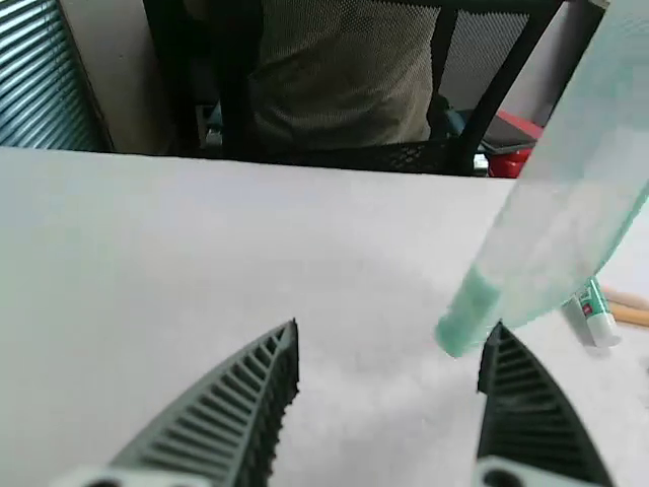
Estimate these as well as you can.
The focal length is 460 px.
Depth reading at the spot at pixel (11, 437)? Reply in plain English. The estimated depth of the spot at pixel (11, 437) from the camera is 281 mm.
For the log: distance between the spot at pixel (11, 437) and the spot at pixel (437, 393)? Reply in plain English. A straight line from the spot at pixel (11, 437) to the spot at pixel (437, 393) would be 266 mm long.
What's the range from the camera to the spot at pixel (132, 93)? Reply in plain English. The picture puts the spot at pixel (132, 93) at a depth of 1331 mm.
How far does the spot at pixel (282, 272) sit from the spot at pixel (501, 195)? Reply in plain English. The Euclidean distance from the spot at pixel (501, 195) to the spot at pixel (282, 272) measures 234 mm.
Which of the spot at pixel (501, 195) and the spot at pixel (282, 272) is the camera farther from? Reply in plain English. Comparing the spot at pixel (501, 195) with the spot at pixel (282, 272), the object at greater depth is the spot at pixel (501, 195).
